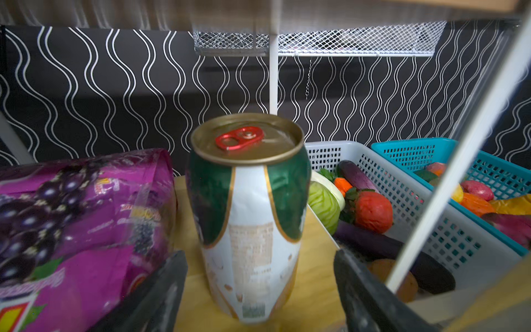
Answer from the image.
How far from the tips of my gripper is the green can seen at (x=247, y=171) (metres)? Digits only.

0.050

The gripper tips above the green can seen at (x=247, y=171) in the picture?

no

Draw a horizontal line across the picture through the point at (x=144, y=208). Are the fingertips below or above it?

below

